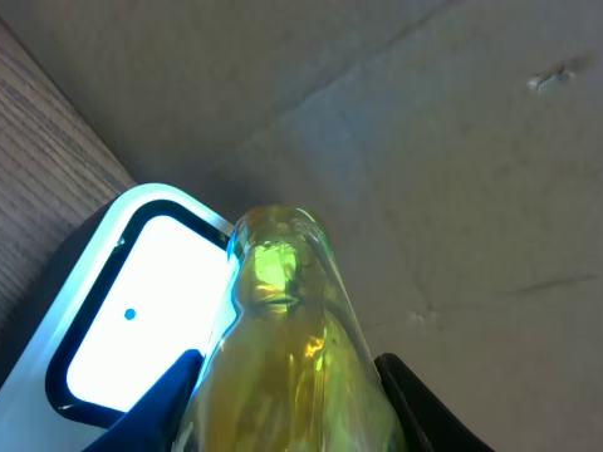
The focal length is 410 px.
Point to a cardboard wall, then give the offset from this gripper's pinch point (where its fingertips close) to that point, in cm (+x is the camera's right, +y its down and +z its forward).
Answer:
(506, 150), offset (8.8, -6.7, 7.8)

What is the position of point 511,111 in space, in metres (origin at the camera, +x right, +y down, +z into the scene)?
(0.086, -0.047, 0.164)

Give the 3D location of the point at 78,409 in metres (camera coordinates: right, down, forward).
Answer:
(-0.074, 0.061, 0.135)

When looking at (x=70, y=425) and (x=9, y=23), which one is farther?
(x=9, y=23)

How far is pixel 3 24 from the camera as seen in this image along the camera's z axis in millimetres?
231

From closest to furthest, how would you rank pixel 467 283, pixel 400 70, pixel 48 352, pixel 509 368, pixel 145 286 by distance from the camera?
1. pixel 48 352
2. pixel 145 286
3. pixel 400 70
4. pixel 467 283
5. pixel 509 368

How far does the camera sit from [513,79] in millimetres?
158

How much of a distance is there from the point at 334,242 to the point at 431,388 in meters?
0.127

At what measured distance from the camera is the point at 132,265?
0.150m

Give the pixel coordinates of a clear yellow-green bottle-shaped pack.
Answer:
[280,339]

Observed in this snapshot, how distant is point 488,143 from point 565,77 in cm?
3.7

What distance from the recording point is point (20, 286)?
19.4cm

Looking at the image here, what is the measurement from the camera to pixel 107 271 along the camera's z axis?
0.470 ft

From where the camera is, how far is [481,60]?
159mm

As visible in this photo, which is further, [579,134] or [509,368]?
[509,368]

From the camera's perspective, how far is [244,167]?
235 millimetres

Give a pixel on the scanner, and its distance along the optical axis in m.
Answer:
(135, 313), 0.149 m

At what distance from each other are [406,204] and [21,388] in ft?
0.569

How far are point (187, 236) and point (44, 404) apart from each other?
0.241 feet

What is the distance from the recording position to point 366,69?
0.179m
